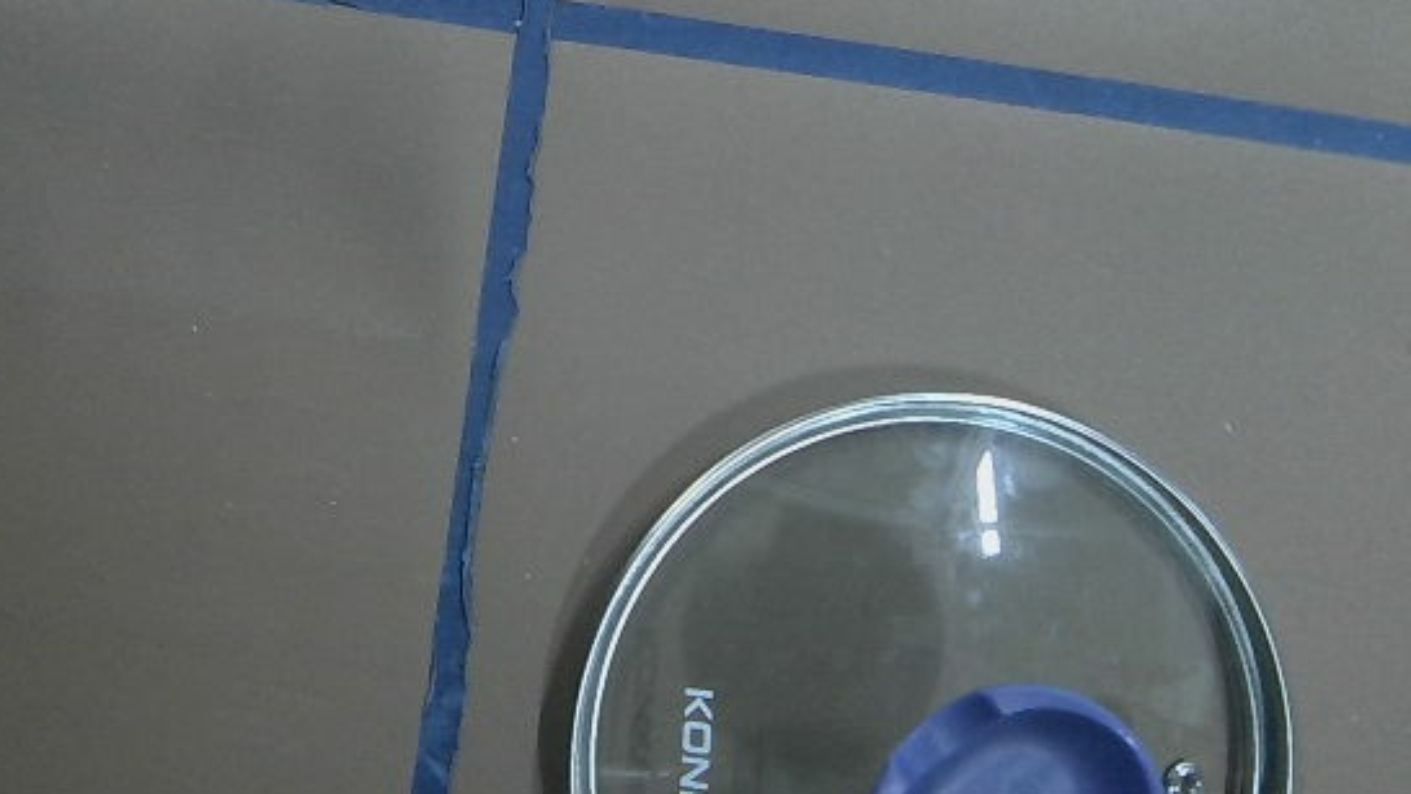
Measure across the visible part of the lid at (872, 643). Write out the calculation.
True size ≈ 16.6 cm
Edge pixels: (595, 643), (1270, 643)
Apparent size = 1270 − 595 = 675 px
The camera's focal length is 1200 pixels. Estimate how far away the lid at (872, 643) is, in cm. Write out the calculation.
Depth = focal length × true size / apparent size = 1200 × 16.6 / 675 = 29.5 cm
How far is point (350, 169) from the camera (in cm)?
29.0
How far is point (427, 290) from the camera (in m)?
0.290
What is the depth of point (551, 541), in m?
0.289
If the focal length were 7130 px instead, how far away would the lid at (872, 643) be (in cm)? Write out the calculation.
Depth = focal length × true size / apparent size = 7130 × 16.6 / 675 = 175.3 cm
